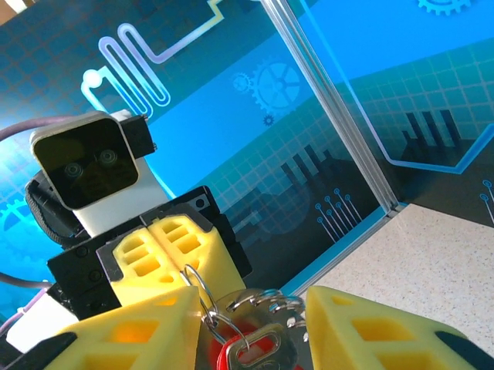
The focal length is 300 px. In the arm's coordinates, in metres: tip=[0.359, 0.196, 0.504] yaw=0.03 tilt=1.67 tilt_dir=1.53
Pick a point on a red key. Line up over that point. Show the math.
Red key: at (231, 351)
Going straight down, the gripper lands at: (298, 357)
Gap right in the picture ≈ -0.018 m
Gap up in the picture ≈ 0.001 m
Picture right, in the arm's axes = (cos(yaw), sin(yaw)) = (cos(0.03), sin(0.03)) = (1.000, 0.030)
Picture up, in the arm's axes = (-sin(yaw), cos(yaw)) = (-0.030, 1.000)
Move = gap right × picture right + gap up × picture up = -0.018 × (1.000, 0.030) + 0.001 × (-0.030, 1.000) = (-0.018, 0.000) m
Goal = tip + move = (0.359, 0.196) + (-0.018, 0.000) = (0.341, 0.196) m
Length of the move = √((-0.018)² + 0.000²) = 0.018 m
Lined up to begin with (within 0.02 m)? 0.018 < 0.02, so yes
